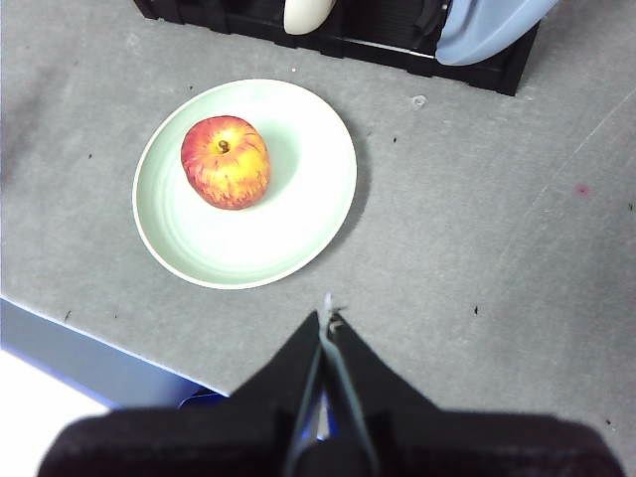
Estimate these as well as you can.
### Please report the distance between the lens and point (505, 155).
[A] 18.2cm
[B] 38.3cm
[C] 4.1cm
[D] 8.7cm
B

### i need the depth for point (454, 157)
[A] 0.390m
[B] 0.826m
A

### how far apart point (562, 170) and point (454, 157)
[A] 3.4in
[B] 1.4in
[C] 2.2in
A

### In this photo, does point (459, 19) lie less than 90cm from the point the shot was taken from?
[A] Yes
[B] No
A

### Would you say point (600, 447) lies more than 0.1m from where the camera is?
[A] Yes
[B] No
B

